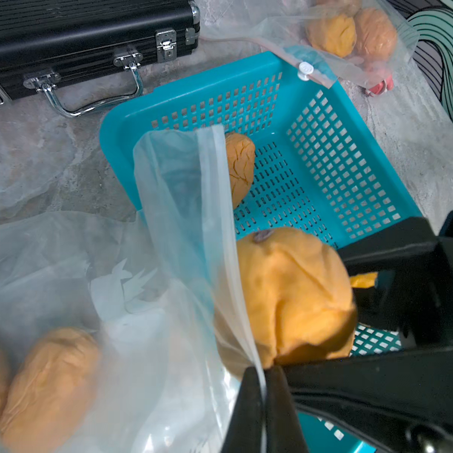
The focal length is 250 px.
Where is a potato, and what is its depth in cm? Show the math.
Pixel: (52, 392)
Edge pixels: (16, 374), (85, 412)
Size in pixels = sqrt((85 - 16)**2 + (412 - 374)**2) = 79 px
Physical size ~ 6.6 cm
Distance = focal length * physical size / size in pixels = 250 * 6.6 / 79 = 20.9 cm
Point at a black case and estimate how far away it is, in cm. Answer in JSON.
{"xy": [2, 41], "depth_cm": 24.4}
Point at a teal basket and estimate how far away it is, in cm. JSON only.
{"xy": [326, 187], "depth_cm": 36.8}
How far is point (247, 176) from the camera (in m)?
0.313
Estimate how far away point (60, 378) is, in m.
0.224
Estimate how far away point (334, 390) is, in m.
0.087
